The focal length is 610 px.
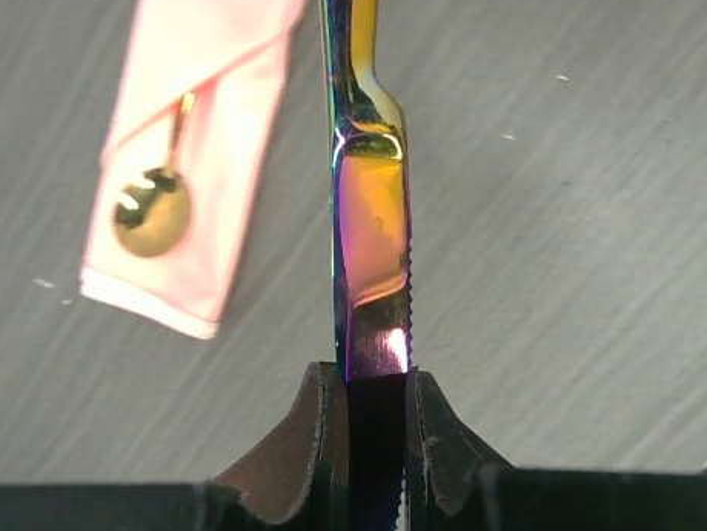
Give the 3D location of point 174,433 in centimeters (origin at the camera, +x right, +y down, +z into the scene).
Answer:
(-10.3, 9.7, 35.0)

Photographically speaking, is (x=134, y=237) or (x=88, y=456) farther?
(x=88, y=456)

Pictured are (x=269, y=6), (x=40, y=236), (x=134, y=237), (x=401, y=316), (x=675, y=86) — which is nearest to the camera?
(x=401, y=316)

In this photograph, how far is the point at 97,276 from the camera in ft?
1.06

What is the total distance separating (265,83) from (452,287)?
0.14 m

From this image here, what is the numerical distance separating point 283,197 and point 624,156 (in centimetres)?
16.6

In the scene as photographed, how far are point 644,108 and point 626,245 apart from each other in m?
0.06

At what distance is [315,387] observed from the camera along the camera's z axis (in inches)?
4.88

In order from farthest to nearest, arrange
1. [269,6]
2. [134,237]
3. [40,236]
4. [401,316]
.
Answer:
[40,236], [134,237], [269,6], [401,316]

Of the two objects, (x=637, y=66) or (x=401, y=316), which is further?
(x=637, y=66)

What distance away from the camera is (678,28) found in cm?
25.8

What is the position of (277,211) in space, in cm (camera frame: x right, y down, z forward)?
(-3.9, -2.7, 31.8)

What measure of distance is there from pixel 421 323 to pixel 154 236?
0.466 ft

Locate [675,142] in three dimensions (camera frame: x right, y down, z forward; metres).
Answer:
(0.143, -0.055, 0.263)

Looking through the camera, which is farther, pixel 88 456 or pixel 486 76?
pixel 88 456

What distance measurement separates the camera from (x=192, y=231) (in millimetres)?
317

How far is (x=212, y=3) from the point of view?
11.49 inches

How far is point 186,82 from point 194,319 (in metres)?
0.12

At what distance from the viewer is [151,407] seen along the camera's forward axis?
352 millimetres

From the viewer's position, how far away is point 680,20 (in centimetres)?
25.7

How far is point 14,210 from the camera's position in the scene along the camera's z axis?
36.2 centimetres

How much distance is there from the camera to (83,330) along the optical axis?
14.12 inches

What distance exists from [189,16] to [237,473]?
0.869 ft
